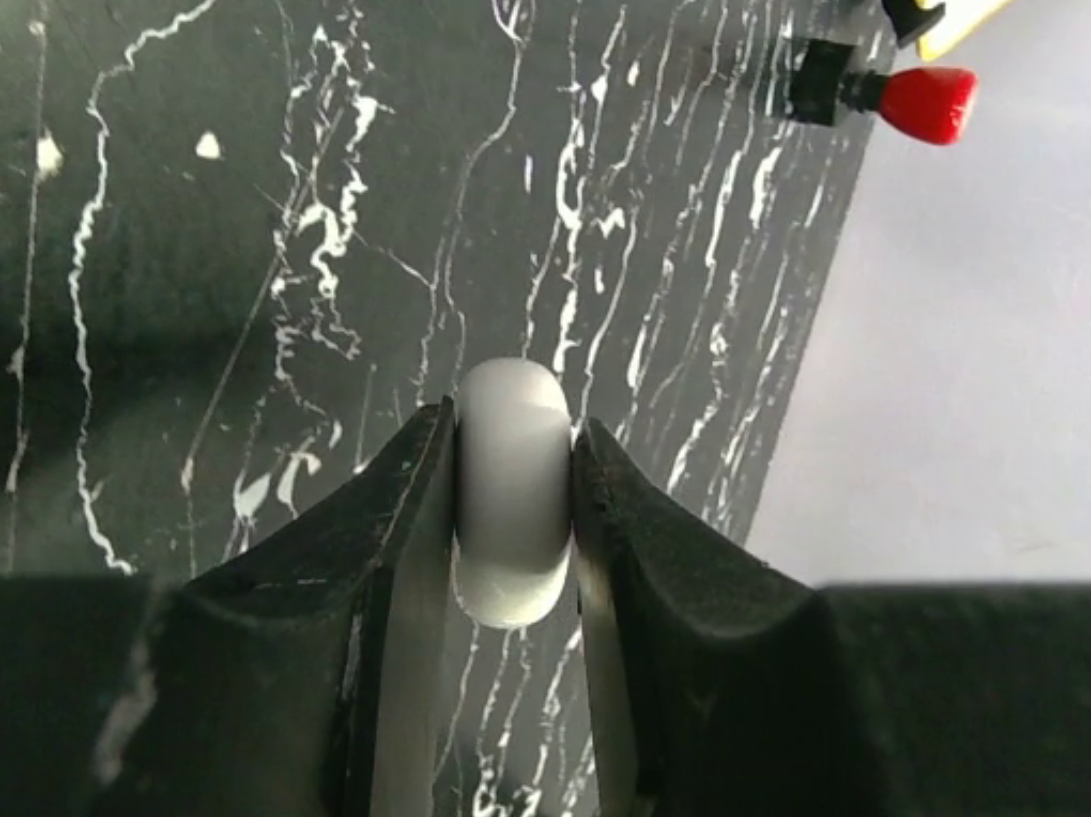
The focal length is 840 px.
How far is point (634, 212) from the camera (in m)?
0.291
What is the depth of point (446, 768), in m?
0.306
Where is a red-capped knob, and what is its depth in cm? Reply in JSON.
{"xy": [927, 101], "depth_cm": 37.8}
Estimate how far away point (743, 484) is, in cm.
60.8
